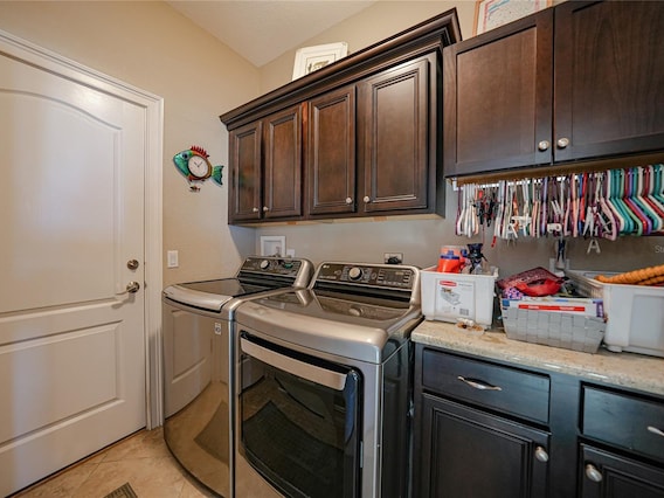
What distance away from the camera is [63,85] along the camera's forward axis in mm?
1415

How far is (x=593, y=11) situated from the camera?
0.99 m

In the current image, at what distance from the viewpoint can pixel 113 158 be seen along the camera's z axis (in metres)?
1.60

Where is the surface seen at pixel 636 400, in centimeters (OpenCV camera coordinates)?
(79, 40, 73)

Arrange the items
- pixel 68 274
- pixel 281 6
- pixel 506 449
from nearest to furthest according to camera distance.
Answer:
1. pixel 506 449
2. pixel 68 274
3. pixel 281 6

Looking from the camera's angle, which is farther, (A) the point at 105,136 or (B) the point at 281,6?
(B) the point at 281,6

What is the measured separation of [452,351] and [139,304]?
189cm

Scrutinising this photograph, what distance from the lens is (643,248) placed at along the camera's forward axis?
1161 mm

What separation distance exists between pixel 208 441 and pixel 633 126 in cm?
217

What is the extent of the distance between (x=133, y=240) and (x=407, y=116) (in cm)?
182

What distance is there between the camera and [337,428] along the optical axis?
37.3 inches

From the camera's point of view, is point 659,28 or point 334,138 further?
point 334,138

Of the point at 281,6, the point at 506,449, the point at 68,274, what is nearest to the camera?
the point at 506,449

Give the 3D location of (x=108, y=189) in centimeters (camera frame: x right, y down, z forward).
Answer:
(-138, -36, 158)

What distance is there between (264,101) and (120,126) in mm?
931

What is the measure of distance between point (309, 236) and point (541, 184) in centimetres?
149

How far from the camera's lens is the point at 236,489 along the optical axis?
1.22 m

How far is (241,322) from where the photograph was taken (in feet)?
3.90

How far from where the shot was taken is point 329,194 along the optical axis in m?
1.66

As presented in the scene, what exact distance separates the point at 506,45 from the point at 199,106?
198cm

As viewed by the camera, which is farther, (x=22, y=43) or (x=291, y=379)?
(x=22, y=43)

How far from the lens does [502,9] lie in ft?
4.47

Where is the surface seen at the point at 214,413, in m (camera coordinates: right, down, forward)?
(-0.58, 0.80, 1.28)
